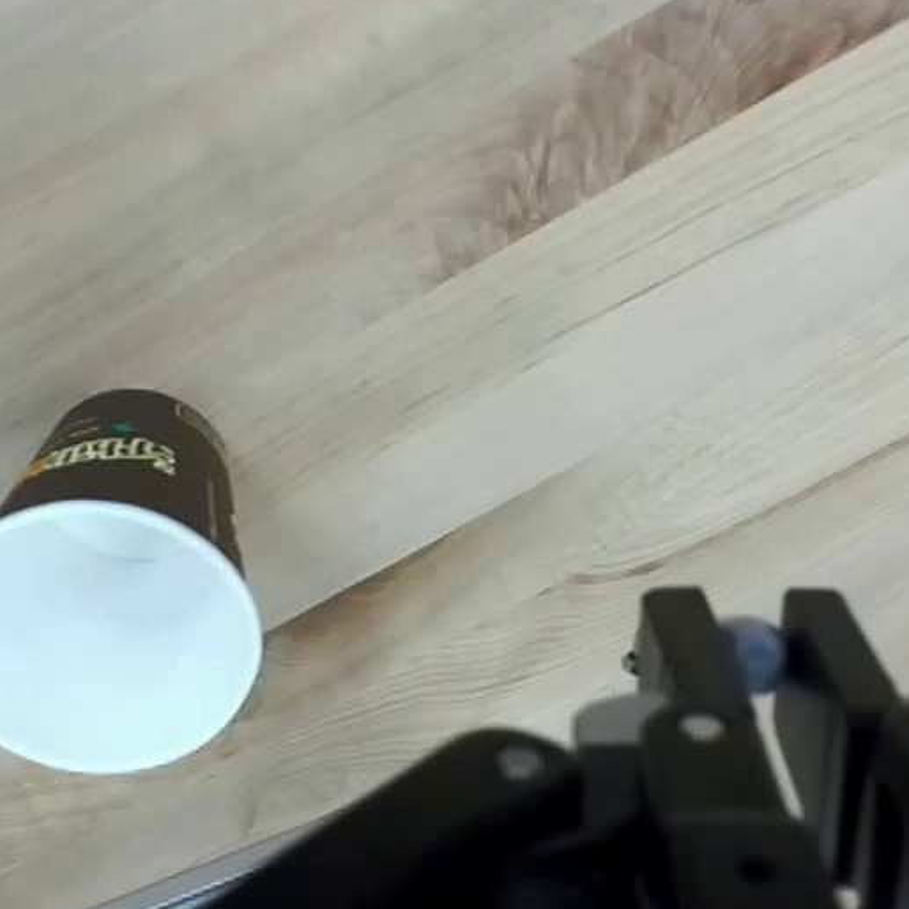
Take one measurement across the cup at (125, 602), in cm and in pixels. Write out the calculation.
True size ≈ 8.6 cm
Edge pixels: (0, 502), (246, 699)
Size in pixels = √((246 − 0)² + (699 − 502)²) = 315 px
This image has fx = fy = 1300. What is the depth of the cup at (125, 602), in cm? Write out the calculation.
Depth = focal length × true size ÷ size in pixels = 1300 × 8.6 ÷ 315 = 35.5 cm
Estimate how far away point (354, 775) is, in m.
0.533
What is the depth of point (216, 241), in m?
0.413
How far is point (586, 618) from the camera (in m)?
0.510
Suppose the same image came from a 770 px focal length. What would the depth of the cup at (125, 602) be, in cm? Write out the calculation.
Depth = focal length × true size ÷ size in pixels = 770 × 8.6 ÷ 315 = 21.0 cm
